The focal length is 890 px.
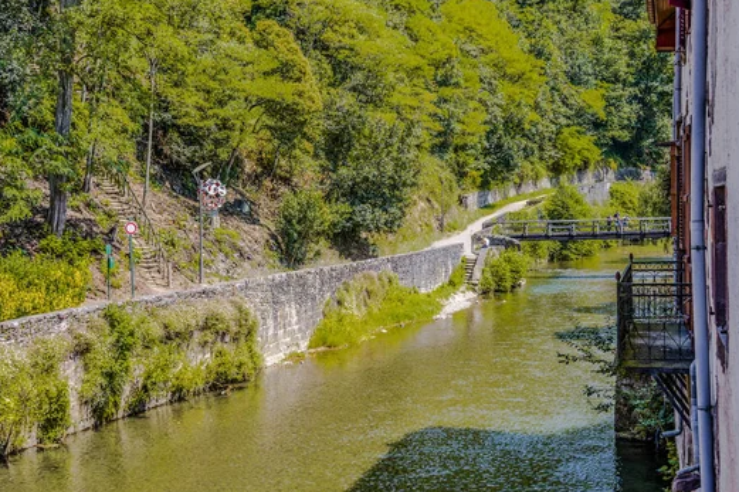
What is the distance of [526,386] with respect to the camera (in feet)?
74.4

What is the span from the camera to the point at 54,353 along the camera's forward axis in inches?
697

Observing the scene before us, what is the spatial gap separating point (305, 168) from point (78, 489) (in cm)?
2703

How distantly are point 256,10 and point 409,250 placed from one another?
14.3 m

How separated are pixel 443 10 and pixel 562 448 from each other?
5542 centimetres

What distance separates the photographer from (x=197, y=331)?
2253 centimetres

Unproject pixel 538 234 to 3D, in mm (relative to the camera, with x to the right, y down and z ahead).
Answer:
(9313, -628, 49300)

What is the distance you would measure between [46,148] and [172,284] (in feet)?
18.3

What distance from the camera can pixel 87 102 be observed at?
91.2ft

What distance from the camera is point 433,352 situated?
27.8 metres

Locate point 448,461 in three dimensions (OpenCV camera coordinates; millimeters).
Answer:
(1539, 4179, 17321)

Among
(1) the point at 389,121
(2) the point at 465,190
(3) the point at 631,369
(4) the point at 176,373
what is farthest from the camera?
(2) the point at 465,190

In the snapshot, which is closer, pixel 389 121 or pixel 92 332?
pixel 92 332

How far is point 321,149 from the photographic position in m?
41.7

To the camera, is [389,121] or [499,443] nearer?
[499,443]

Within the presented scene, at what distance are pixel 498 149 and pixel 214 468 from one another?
51742 mm

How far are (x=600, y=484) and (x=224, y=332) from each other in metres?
11.3

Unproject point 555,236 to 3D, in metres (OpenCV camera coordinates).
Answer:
(10.05, -0.54, 48.34)

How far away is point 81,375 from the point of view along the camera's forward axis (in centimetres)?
1876

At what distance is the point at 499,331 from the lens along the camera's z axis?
3088 centimetres

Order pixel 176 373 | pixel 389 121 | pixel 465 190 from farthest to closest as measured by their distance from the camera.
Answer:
pixel 465 190 > pixel 389 121 > pixel 176 373

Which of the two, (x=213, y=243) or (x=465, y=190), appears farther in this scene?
(x=465, y=190)

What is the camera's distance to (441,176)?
54.9 metres
